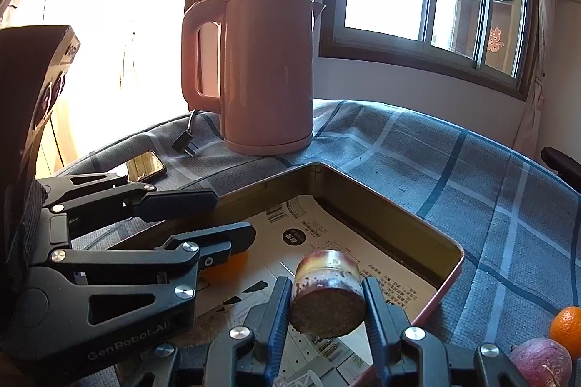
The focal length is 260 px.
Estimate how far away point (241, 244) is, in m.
0.138
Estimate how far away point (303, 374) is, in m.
0.125
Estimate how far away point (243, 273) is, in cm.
17.8
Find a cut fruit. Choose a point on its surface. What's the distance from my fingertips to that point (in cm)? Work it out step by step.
Where the fingertips would meet: at (327, 288), depth ≈ 12.9 cm
Cut fruit: at (328, 298), depth ≈ 9.4 cm
Ahead = object depth − fingertip depth = 9.4 − 12.9 = -3.5 cm
Right of the fingertips ≈ 0.0 cm
Down from the fingertips ≈ -0.6 cm
Total distance = √(ahead² + right² + down²) = √((-3.5)² + 0.0² + (-0.6)²) = 3.6 cm
